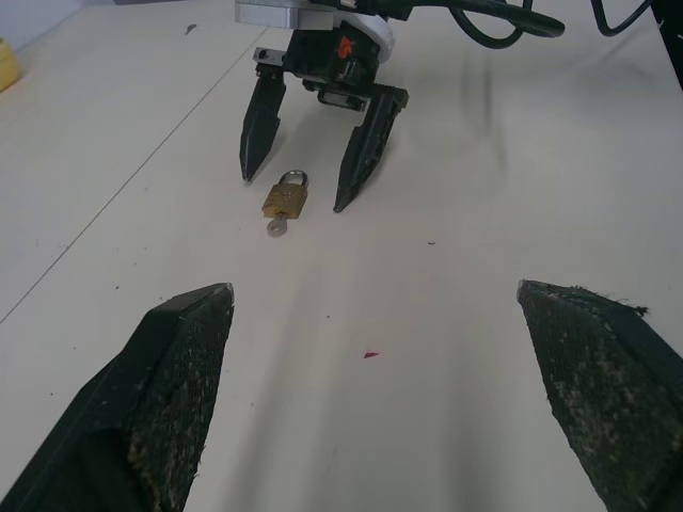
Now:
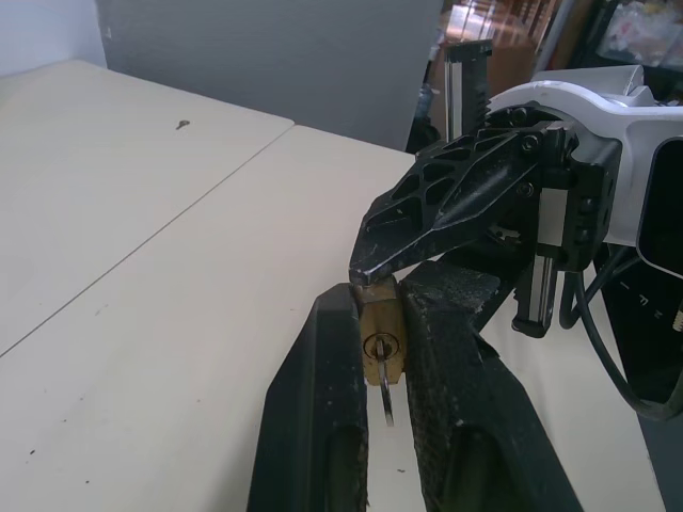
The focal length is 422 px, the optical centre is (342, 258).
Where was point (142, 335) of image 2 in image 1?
[187, 201]
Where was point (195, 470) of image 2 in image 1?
[247, 287]
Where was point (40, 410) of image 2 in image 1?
[117, 270]
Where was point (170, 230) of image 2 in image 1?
[198, 118]
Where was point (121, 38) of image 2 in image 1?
out of view
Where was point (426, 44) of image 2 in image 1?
out of view
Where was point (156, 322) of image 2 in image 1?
[197, 189]
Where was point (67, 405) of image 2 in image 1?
[137, 263]
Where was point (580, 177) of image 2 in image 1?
moved
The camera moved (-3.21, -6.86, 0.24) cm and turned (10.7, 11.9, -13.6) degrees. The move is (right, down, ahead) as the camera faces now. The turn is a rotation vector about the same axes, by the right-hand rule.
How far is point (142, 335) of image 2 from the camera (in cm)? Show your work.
In image 1: (187, 201)
Lens distortion: small
Corrected for the turn = (187, 201) rotated by (-10.7, -11.9, 13.6) degrees = (93, 229)
Parallax in y = 229 − 335 = -106 px
Pixels from centre = 229 − 258 = -29 px
Depth = (focal length × move down − pixels from centre × move ahead) / parallax = (422 × (-6.86) − (-29) × 0.24) / (-106) = (-2894.92 − (-6.96)) / (-106) = -2887.96 / (-106) = 27.2 cm
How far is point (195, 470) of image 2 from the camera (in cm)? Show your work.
In image 1: (247, 287)
Lens distortion: small
Corrected for the turn = (247, 287) rotated by (-10.7, -11.9, 13.6) degrees = (131, 336)
Parallax in y = 336 − 470 = -134 px
Pixels from centre = 336 − 258 = 78 px
Depth = (focal length × move down − pixels from centre × move ahead) / parallax = (422 × (-6.86) − 78 × 0.24) / (-134) = (-2894.92 − 18.72) / (-134) = -2913.64 / (-134) = 21.7 cm
